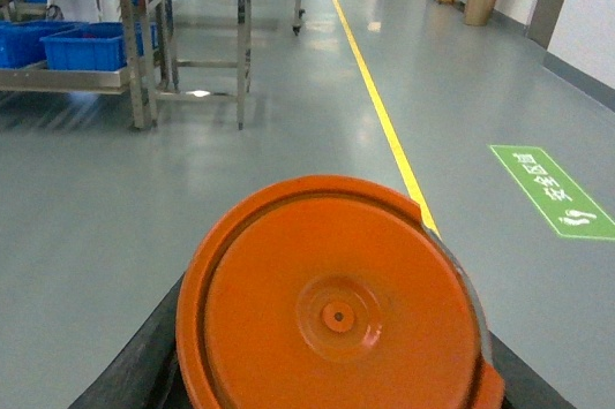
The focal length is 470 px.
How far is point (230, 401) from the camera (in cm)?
6.5
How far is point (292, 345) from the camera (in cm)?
6.7
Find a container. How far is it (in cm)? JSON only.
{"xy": [327, 309], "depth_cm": 6.8}
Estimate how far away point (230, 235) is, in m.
0.071
